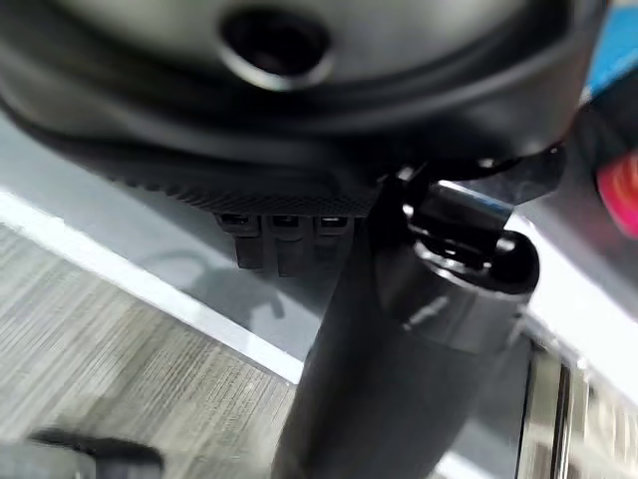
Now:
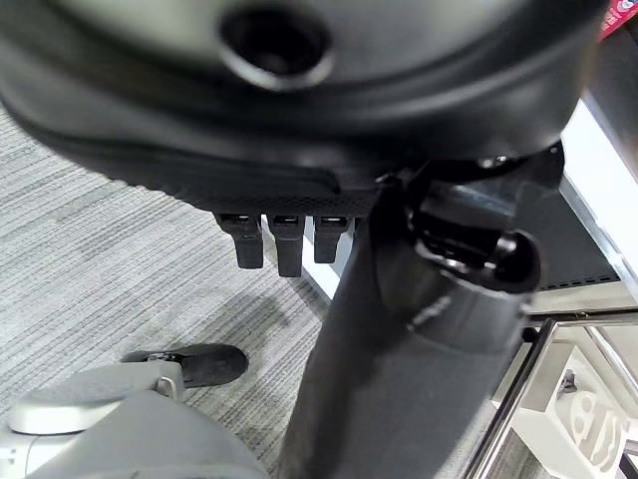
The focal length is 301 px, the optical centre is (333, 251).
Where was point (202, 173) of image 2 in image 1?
on the gripper
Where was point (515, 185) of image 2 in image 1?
on the gripper
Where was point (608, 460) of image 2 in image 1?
out of view
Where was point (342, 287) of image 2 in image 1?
on the gripper
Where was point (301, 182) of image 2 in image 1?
on the gripper
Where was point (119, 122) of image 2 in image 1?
on the gripper
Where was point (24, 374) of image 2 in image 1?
out of view
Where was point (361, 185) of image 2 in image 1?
on the gripper
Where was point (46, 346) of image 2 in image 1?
out of view
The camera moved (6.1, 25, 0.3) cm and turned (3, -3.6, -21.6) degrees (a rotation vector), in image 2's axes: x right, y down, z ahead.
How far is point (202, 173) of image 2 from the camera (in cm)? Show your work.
In image 1: it moves with the camera, so can't triangulate
Depth by eye ≈ 6.1 cm
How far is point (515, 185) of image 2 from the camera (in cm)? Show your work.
In image 1: it moves with the camera, so can't triangulate
Depth by eye ≈ 6.5 cm
